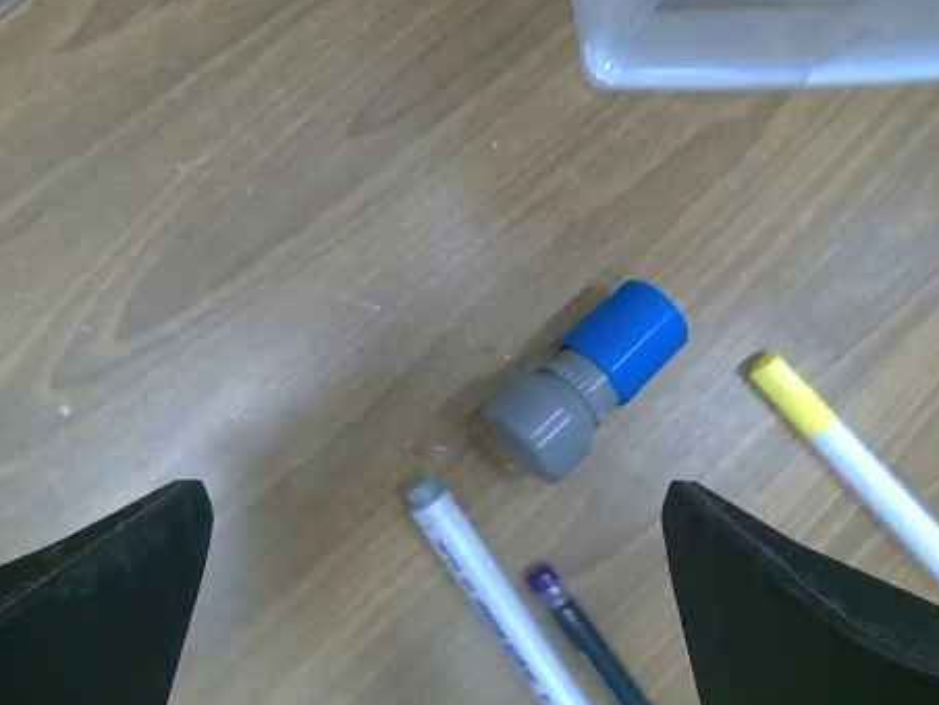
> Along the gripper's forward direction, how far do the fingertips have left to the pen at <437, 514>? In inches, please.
2.0
